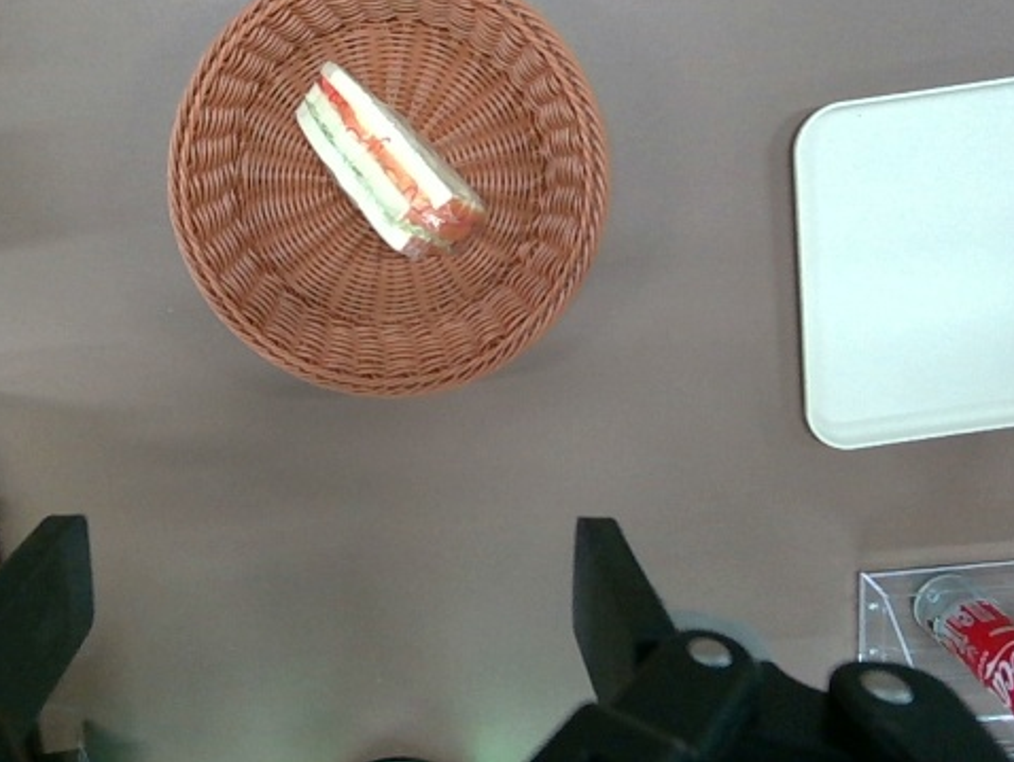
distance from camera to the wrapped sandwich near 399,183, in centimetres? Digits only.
48.6
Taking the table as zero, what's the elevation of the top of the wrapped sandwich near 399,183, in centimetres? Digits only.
13.0
